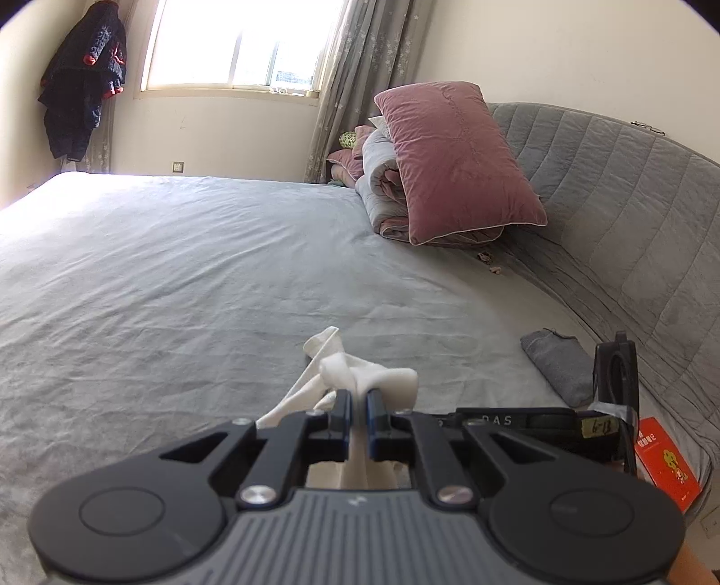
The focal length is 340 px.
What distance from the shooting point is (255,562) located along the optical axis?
0.042 meters

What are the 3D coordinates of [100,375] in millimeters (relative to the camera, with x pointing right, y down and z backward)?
(-362, 81, -367)

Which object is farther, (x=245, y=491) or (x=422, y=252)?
(x=422, y=252)

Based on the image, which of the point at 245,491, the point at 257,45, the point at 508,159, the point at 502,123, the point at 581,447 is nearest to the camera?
the point at 245,491

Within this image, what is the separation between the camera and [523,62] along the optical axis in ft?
3.631

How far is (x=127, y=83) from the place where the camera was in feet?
5.135

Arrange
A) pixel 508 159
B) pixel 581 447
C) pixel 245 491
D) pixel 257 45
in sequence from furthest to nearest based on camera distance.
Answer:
pixel 257 45 → pixel 508 159 → pixel 581 447 → pixel 245 491

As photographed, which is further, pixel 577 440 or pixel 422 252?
pixel 422 252

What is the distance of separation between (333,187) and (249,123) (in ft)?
3.805

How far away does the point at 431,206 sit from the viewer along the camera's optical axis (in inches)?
34.70

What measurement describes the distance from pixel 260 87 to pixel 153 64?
3.012 feet

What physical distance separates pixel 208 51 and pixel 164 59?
34.8 centimetres

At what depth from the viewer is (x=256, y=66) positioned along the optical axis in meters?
1.941

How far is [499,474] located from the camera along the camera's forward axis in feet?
0.216

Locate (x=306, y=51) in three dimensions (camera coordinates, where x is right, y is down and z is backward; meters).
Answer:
(-0.394, -2.047, -1.968)

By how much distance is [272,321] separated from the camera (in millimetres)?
569

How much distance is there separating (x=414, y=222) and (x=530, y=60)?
3.715ft

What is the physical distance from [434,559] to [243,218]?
1.043 m

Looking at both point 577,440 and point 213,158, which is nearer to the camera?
point 577,440

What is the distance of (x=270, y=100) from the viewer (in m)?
2.025

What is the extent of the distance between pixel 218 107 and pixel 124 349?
228.1cm

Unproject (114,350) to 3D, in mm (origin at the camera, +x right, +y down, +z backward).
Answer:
(-367, 51, -412)

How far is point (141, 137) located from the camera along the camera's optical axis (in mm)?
1859
